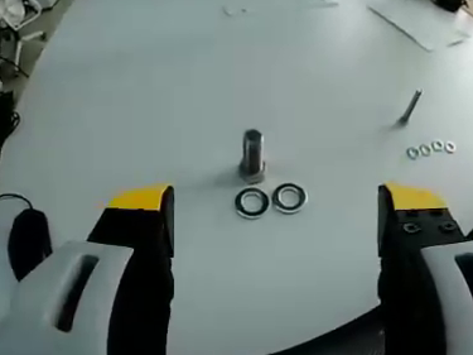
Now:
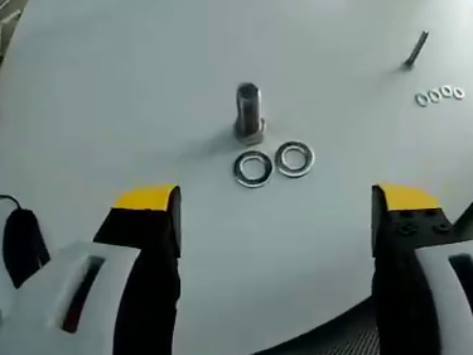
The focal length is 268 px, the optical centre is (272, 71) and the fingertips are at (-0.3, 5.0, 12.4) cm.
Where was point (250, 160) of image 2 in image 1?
[250, 196]
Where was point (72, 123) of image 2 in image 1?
[90, 145]
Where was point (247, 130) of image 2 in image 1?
[251, 170]
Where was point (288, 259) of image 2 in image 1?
[276, 282]
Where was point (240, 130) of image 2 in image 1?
[244, 169]
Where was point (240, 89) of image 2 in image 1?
[247, 133]
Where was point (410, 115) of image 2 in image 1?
[400, 166]
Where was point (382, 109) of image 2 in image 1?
[375, 160]
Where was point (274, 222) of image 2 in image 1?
[267, 250]
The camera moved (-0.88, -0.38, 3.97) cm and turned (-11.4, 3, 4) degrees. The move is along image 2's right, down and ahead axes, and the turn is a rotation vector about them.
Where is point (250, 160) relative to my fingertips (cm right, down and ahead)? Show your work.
Match in image 1: (250, 196)
Lens distortion: too large to triangulate
Depth ~ 24.0 cm
Right of the camera ~ -2.0 cm
Down from the camera ~ 8.4 cm
From the fingertips = (right, down, depth) - fingertips = (-2.0, 8.4, 24.0) - (-0.3, 5.0, 12.4) = (-1.7, 3.4, 11.6) cm
Between the fingers? no
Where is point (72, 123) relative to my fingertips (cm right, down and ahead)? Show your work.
Match in image 1: (90, 145)
Lens distortion: too large to triangulate
Depth ~ 24.7 cm
Right of the camera ~ -23.7 cm
Down from the camera ~ 6.2 cm
From the fingertips = (right, down, depth) - fingertips = (-23.7, 6.2, 24.7) - (-0.3, 5.0, 12.4) = (-23.4, 1.2, 12.3) cm
Between the fingers? no
